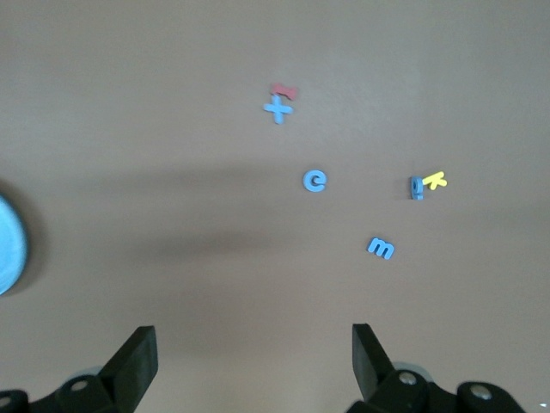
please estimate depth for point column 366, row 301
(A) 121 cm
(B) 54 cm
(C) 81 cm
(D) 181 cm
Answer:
(B)
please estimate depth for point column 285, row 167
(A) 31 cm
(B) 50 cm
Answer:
(B)
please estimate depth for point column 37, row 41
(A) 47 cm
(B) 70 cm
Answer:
(A)
